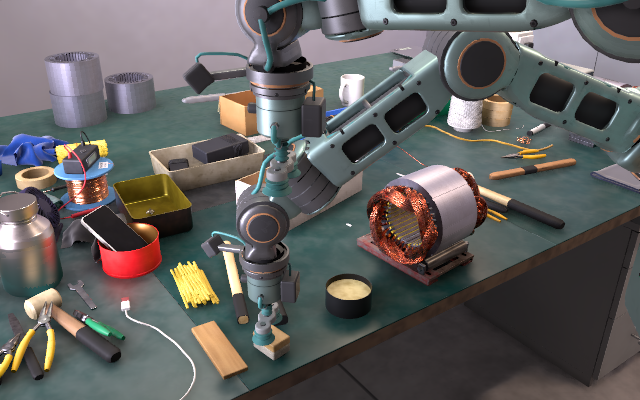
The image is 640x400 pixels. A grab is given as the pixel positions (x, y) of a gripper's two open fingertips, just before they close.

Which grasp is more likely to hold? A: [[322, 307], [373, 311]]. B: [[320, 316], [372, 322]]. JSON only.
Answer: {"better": "A", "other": "slips"}

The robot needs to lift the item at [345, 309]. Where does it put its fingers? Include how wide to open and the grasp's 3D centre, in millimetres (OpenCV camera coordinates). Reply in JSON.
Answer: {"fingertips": [[322, 309], [375, 311]], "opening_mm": 89, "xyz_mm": [48, 186, 1015]}

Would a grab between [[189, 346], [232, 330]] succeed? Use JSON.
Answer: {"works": true}

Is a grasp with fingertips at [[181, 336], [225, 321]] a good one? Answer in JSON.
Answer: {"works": false, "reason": "off_balance"}

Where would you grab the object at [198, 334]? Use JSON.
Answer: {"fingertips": [[199, 356], [236, 342]]}

